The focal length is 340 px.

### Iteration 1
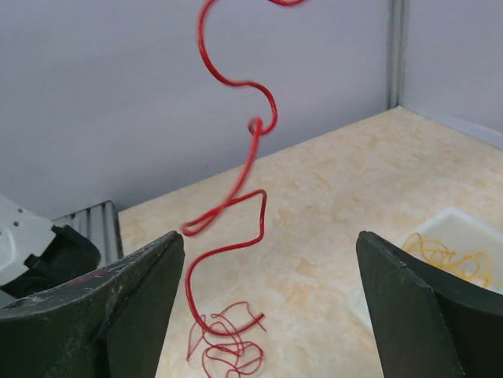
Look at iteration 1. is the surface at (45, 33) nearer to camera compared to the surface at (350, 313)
nope

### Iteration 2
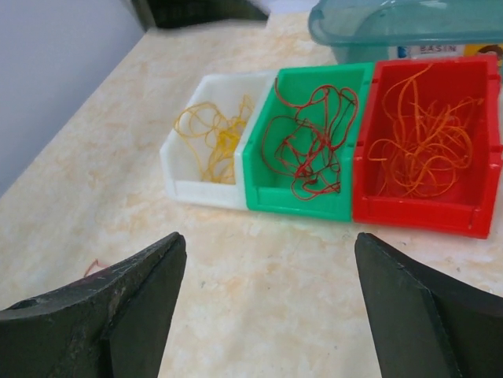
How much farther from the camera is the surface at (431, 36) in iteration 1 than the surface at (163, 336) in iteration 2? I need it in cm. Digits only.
58.0
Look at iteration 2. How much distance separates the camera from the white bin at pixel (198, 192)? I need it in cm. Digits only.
42.6
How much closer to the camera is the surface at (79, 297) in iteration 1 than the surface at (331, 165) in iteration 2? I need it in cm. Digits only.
33.0
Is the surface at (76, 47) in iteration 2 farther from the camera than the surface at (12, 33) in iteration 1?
yep
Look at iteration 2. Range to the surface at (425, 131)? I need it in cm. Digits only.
34.3
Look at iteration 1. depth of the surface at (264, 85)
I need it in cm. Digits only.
73.3
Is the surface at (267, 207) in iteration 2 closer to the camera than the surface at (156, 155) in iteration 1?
yep
